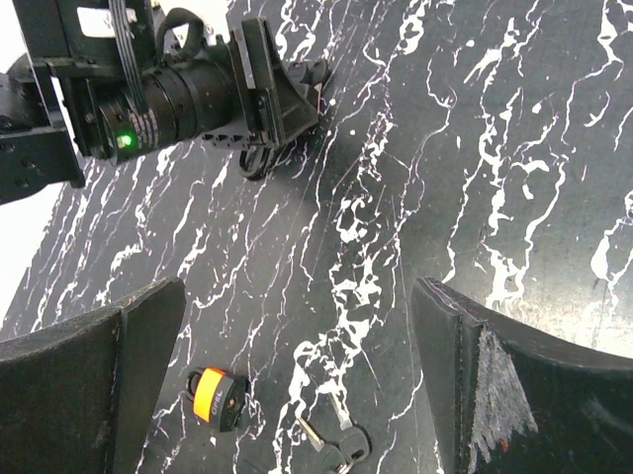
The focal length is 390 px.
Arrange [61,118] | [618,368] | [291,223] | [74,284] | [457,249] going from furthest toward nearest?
1. [74,284]
2. [291,223]
3. [457,249]
4. [61,118]
5. [618,368]

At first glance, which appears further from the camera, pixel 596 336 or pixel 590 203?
pixel 590 203

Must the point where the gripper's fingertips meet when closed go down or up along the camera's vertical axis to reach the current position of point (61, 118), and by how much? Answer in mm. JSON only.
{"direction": "up", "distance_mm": 88}

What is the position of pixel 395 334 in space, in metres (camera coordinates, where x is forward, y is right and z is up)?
(0.296, 0.059, -0.071)

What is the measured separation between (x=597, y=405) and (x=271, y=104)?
0.30 meters

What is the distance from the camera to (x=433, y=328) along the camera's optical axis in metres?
0.12

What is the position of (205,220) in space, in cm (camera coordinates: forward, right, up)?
(44.5, -12.8, 2.3)

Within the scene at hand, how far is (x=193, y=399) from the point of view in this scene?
0.36 meters

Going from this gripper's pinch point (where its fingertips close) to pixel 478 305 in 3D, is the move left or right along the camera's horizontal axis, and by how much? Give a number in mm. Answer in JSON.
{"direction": "right", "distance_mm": 53}

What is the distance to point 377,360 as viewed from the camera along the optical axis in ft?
0.97

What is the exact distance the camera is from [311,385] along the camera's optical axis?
319 millimetres

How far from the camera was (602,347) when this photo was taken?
0.754ft

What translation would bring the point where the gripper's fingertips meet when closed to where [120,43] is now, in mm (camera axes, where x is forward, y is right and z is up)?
(70, -104, 129)

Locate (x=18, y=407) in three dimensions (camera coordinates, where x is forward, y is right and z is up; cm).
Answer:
(6.3, -4.9, -2.7)

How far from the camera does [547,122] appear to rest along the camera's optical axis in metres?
0.28

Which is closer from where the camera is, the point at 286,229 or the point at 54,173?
the point at 54,173

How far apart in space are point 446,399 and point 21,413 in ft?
0.33

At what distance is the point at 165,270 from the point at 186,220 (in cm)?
6.3

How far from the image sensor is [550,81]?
290 millimetres

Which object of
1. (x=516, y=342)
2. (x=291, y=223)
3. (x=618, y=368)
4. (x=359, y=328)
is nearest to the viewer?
(x=618, y=368)

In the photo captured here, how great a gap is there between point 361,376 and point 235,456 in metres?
0.14

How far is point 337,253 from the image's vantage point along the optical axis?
0.34m

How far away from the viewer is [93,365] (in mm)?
85

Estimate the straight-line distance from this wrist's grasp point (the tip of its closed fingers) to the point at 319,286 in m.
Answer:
0.19

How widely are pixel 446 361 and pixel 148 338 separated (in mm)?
88

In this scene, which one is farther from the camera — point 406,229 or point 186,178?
point 186,178

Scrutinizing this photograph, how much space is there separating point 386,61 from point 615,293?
10.86 inches
